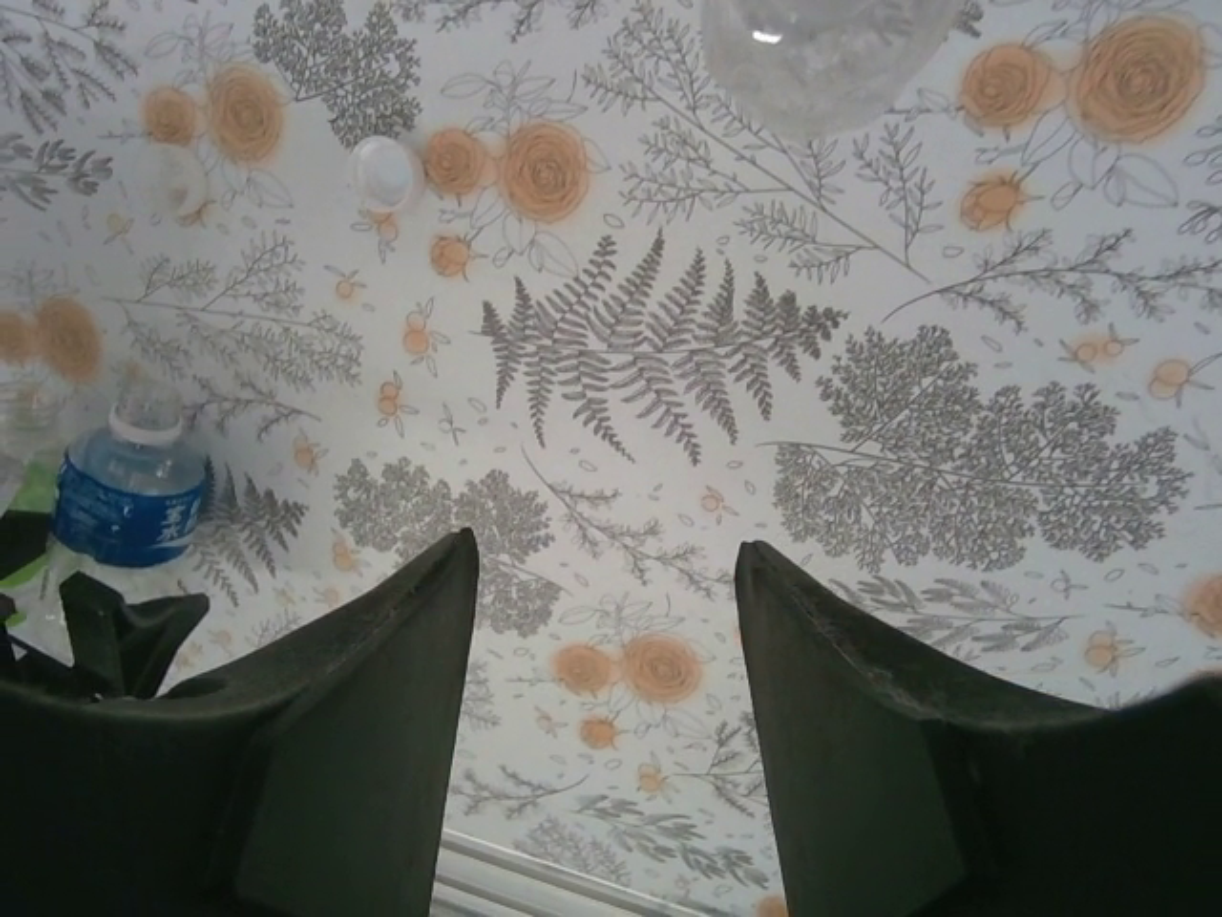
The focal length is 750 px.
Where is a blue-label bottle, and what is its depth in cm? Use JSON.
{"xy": [132, 488], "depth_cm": 36.1}
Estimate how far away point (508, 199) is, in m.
0.321
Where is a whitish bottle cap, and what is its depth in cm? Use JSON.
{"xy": [386, 172], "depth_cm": 32.3}
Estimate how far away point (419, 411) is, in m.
0.364
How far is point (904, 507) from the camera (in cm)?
31.7
